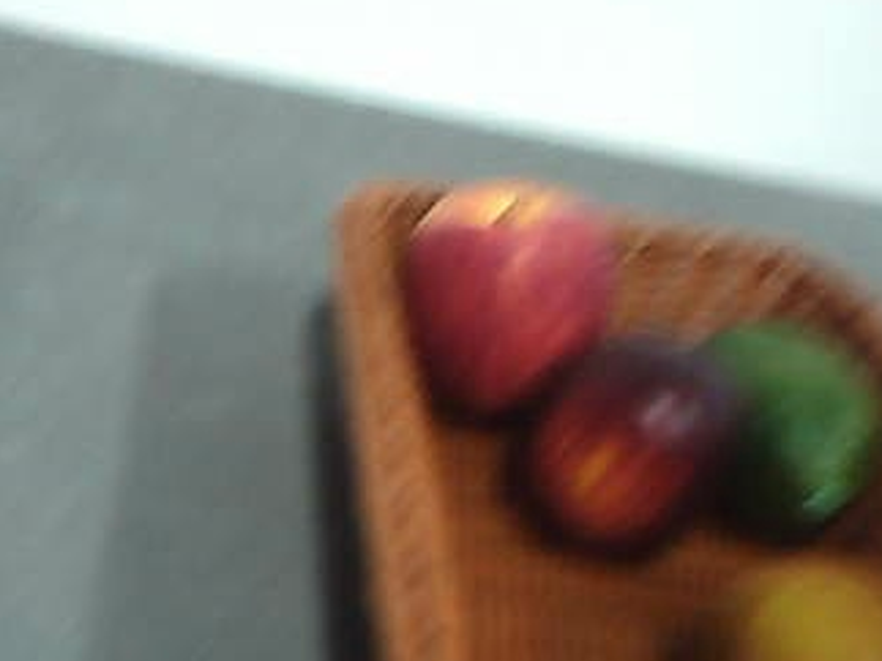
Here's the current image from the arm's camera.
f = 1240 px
Prompt: Determine the physical width of the red apple seen at (511, 263). Round it.
Response: 7 cm

Prompt: Judging from the image, how far is the red apple seen at (511, 263) from the green lime-like fruit seen at (809, 443)? Round it.
Response: 10 cm

Prompt: Guess how far the red apple seen at (511, 263) is from the lens. Round it.
Response: 38 cm

